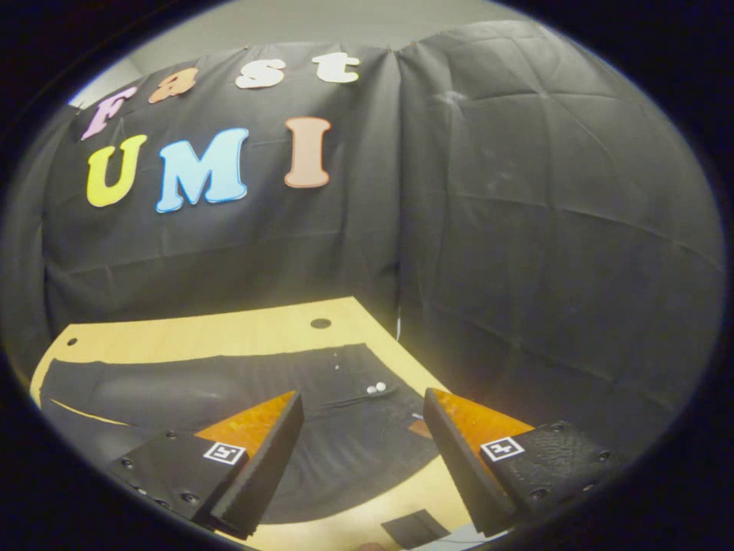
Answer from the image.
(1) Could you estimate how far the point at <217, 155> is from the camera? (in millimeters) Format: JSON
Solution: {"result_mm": 606}
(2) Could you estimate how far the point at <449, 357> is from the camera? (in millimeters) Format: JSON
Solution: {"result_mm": 720}
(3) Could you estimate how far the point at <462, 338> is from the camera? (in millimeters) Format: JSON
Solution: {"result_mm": 675}
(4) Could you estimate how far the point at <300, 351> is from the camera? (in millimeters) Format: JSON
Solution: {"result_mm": 455}
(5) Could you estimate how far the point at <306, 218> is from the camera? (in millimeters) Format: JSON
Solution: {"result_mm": 812}
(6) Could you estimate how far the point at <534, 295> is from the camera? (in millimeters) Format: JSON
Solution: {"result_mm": 474}
